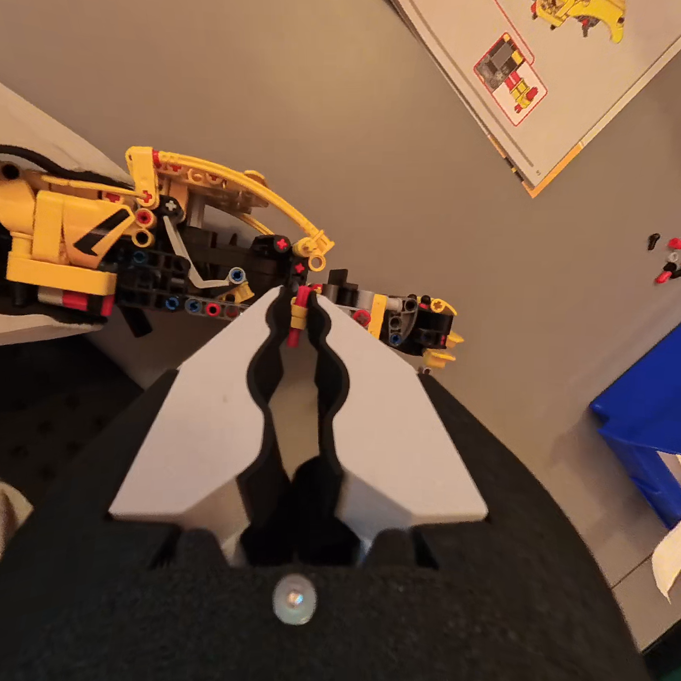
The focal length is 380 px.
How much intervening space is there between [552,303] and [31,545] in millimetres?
339

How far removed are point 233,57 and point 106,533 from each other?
0.851 feet

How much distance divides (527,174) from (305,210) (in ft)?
0.526

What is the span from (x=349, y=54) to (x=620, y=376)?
327 millimetres

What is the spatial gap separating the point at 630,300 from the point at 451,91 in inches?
8.60

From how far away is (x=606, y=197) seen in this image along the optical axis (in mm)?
304

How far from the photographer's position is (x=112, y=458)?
69 mm

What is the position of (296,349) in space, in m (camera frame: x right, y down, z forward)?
(-0.034, 0.006, 0.269)

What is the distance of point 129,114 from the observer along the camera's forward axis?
0.693 feet

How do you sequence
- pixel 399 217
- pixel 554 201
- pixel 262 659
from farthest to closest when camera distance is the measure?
pixel 554 201
pixel 399 217
pixel 262 659

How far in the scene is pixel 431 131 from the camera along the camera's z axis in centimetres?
26.0

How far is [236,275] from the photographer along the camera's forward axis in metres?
0.163

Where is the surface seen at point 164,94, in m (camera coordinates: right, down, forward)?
(-0.106, -0.147, 0.214)

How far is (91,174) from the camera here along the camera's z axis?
122 millimetres

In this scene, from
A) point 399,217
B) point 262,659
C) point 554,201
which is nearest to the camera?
point 262,659

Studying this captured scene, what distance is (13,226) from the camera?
11.2 centimetres

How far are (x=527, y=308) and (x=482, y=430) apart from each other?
256mm

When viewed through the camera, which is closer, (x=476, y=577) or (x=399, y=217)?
(x=476, y=577)

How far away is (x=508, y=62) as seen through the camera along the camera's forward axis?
0.858 ft

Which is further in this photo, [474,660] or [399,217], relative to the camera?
[399,217]

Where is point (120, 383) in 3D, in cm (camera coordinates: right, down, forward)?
(-14.4, 2.8, 23.2)

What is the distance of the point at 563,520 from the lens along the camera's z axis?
6.7cm
